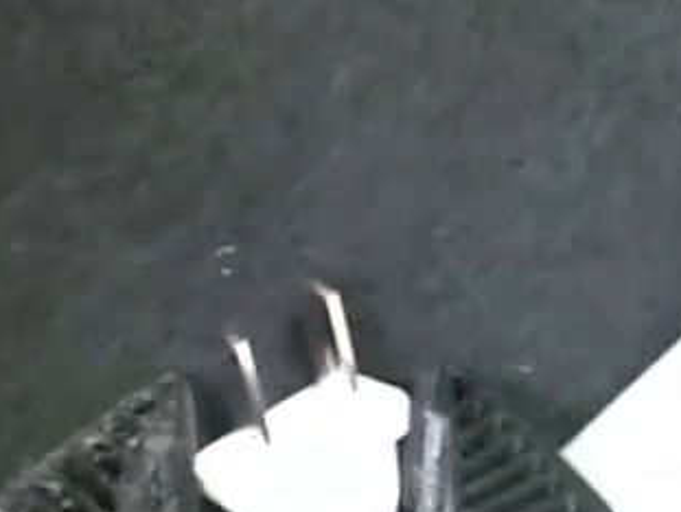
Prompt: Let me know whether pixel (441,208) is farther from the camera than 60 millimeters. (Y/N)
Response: Y

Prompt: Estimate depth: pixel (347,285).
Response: Approximately 121 millimeters

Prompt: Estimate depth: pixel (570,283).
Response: Approximately 124 millimeters

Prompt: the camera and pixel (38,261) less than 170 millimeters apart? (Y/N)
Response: Y

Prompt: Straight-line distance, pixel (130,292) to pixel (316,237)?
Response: Approximately 24 millimeters

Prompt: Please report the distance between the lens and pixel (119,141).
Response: Approximately 116 millimeters

